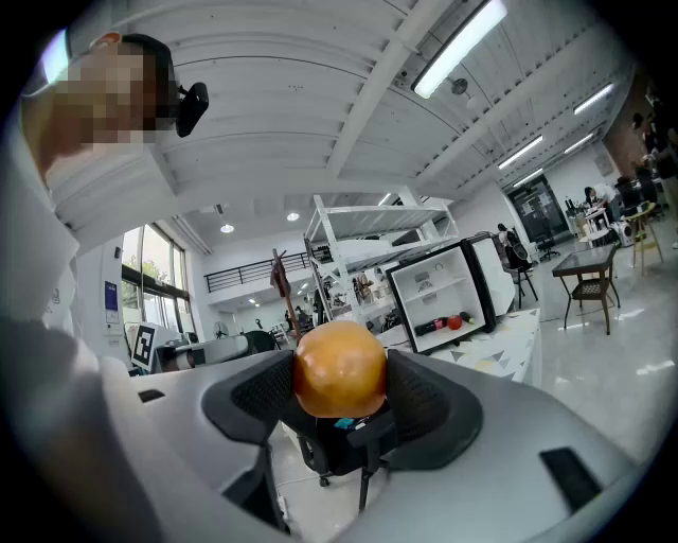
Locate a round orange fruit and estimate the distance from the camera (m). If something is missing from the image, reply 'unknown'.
(340, 365), 0.08 m
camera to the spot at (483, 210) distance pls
It's about 3.49 m away.
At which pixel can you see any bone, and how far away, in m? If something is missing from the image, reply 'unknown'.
unknown
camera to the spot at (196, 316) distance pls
About 4.39 m from the camera.
